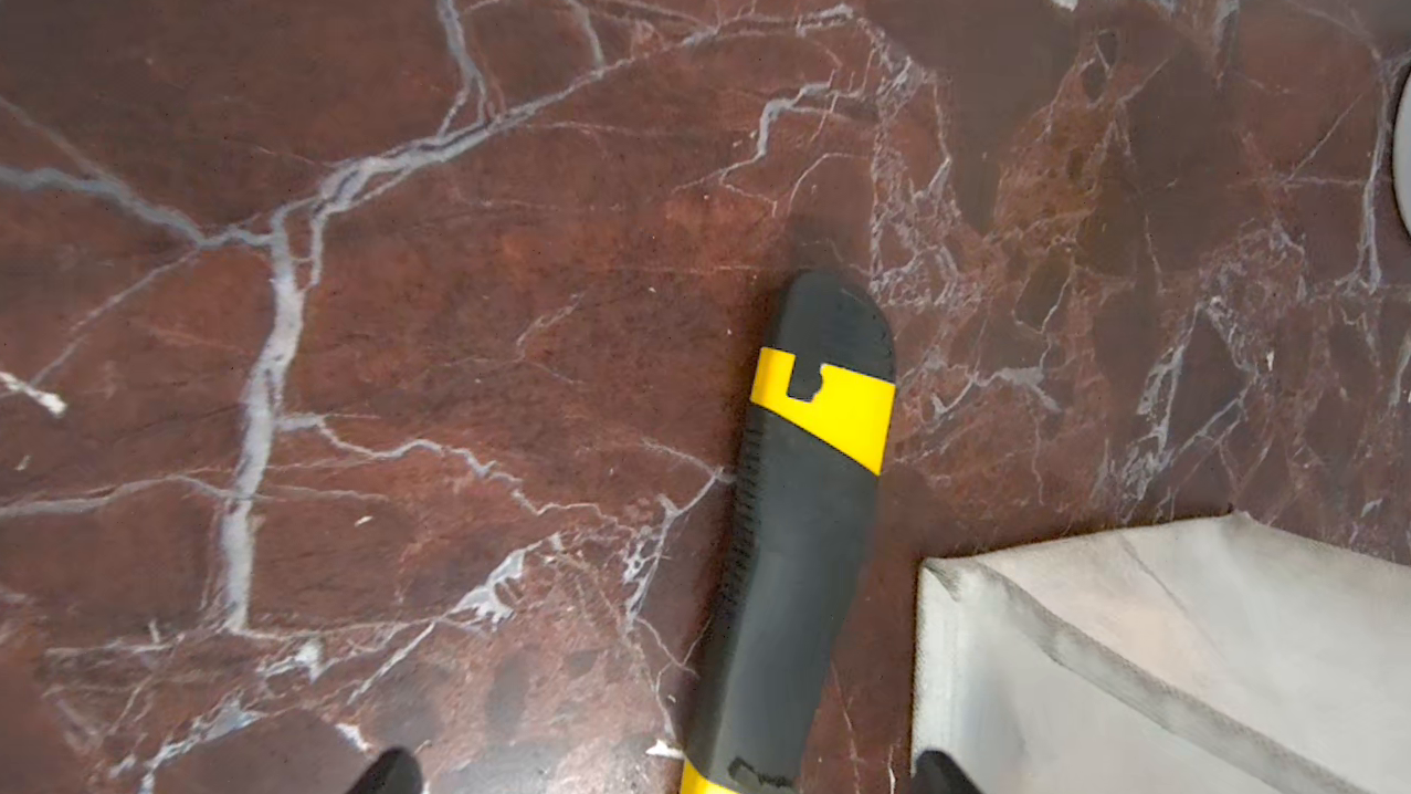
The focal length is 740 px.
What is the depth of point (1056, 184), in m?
0.23
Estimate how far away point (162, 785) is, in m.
0.15
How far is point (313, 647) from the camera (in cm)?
16.2
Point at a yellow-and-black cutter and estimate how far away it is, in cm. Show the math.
Pixel: (823, 377)
Edges: (721, 584), (849, 607)
Apparent size = √((849 - 721)² + (607 - 584)²) = 130 px
True size ≈ 3.5 cm
Distance from the camera = focal length × true size / apparent size = 740 × 3.5 / 130 = 19.9 cm
